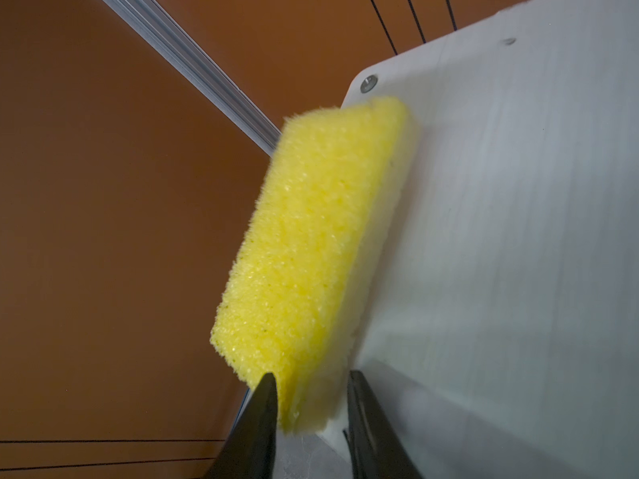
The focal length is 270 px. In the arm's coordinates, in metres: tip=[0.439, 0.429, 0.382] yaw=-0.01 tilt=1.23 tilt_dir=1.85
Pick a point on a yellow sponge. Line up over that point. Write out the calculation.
Yellow sponge: at (290, 310)
Going straight down, the gripper lands at: (308, 385)
Offset right in the image ≈ -0.002 m
Offset up in the image ≈ 0.024 m
Image right, in the arm's axes = (cos(yaw), sin(yaw)) = (cos(-0.01), sin(-0.01)) = (1.000, -0.010)
Image up, in the arm's axes = (-sin(yaw), cos(yaw)) = (0.010, 1.000)
Move = offset right × image right + offset up × image up = -0.002 × (1.000, -0.010) + 0.024 × (0.010, 1.000) = (-0.002, 0.024) m
New position = tip + move = (0.439, 0.429) + (-0.002, 0.024) = (0.437, 0.453) m
Length of the move = √((-0.002)² + 0.024²) = 0.024 m
Lined up already (within 0.02 m)? 0.024 ≥ 0.02, so no
